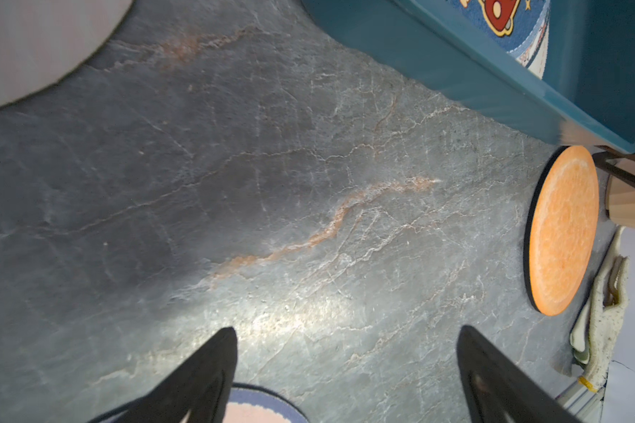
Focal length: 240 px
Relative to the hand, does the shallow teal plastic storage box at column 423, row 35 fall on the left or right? right
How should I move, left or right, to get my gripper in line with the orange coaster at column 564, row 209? right
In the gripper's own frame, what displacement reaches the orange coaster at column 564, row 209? right: 291 mm, down: 58 mm, forward: 213 mm
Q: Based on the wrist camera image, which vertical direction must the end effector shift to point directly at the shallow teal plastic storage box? up
